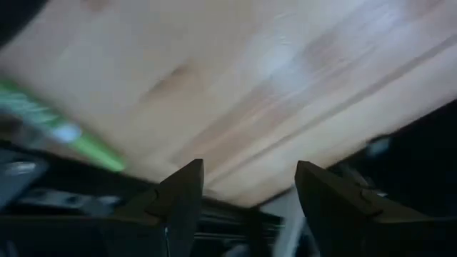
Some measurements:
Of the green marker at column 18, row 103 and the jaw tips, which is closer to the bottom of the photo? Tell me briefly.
The jaw tips are closer to the bottom edge than the green marker at column 18, row 103.
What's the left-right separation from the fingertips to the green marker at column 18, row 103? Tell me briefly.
Just about 114 millimetres to the left.
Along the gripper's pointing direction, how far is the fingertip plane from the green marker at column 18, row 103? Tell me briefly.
Approx. 13 millimetres.
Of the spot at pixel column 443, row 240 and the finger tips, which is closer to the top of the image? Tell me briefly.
The finger tips are closer to the top edge than the spot at pixel column 443, row 240.
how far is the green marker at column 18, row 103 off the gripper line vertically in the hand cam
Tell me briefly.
Nudge it 30 millimetres up.
